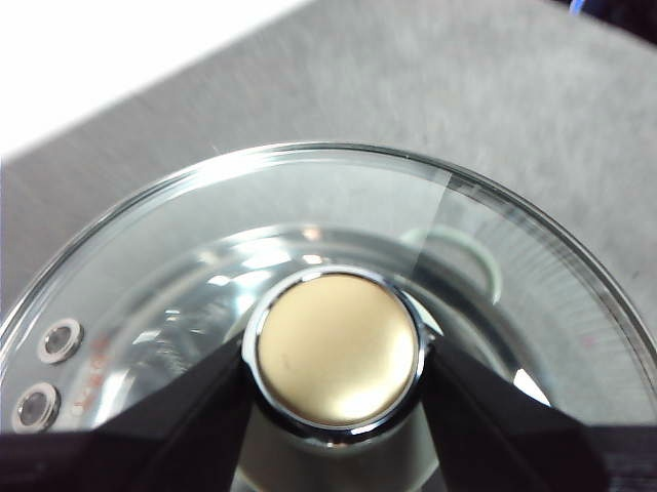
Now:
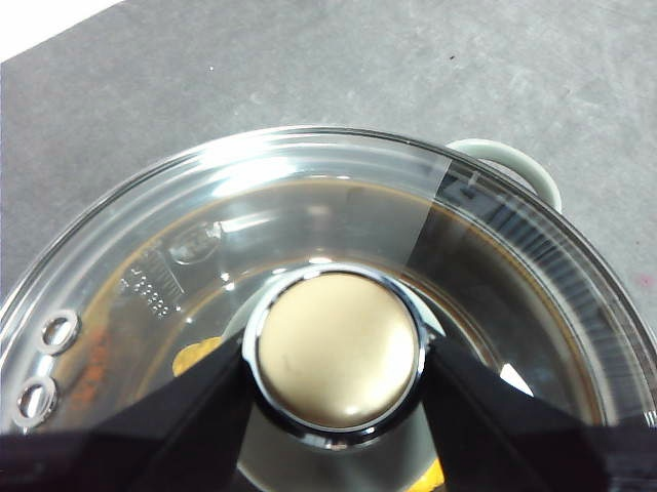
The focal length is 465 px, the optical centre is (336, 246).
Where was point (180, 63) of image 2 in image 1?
[187, 144]
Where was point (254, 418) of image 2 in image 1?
moved
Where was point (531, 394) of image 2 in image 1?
on the gripper
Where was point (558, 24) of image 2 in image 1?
[518, 107]
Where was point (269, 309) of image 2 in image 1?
moved
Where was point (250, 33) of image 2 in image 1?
[250, 117]
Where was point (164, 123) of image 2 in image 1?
hidden
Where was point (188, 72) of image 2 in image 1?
[195, 152]
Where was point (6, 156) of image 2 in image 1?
[32, 228]
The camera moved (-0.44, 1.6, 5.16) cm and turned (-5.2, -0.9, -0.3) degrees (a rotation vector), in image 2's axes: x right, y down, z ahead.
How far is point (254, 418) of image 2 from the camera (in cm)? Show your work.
Match in image 1: it moved, so can't triangulate
Depth by eye ≈ 12.9 cm
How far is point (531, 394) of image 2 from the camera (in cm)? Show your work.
Match in image 1: it moves with the camera, so can't triangulate
Depth by eye ≈ 9.0 cm
